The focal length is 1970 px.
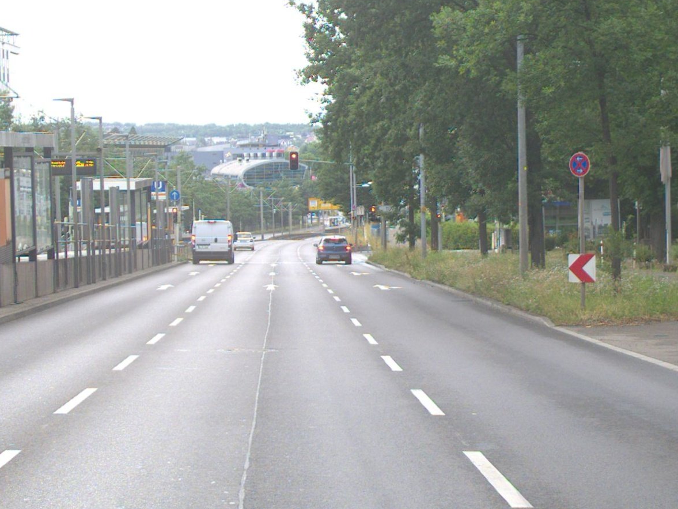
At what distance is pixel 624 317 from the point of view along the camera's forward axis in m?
34.5

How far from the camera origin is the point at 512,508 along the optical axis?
11.5 meters

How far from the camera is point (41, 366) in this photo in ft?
77.8

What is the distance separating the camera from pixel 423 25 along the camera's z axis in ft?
149

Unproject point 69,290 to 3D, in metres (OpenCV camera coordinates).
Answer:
(-6.55, 0.86, 47.82)

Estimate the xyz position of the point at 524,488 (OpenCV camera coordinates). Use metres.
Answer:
(1.17, 1.47, 12.46)

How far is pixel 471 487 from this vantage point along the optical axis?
489 inches

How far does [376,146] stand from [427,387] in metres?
59.1

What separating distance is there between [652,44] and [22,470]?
23.7 m

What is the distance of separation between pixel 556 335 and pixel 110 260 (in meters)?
29.0

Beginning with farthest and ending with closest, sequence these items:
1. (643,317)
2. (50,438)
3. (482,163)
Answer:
(482,163) → (643,317) → (50,438)

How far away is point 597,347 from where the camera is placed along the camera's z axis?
27944mm

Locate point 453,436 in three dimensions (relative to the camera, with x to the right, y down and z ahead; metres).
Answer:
(0.91, 1.43, 15.64)

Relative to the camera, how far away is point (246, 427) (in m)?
16.1

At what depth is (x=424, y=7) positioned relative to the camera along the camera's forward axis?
144ft

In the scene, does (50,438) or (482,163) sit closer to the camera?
(50,438)

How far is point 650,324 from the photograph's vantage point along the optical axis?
3394 cm

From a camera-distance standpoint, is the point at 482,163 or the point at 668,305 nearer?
the point at 668,305

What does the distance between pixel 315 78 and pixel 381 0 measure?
33.7 metres

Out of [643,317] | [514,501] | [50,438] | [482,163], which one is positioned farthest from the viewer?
[482,163]

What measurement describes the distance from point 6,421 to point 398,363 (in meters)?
9.01

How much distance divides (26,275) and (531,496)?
29109mm
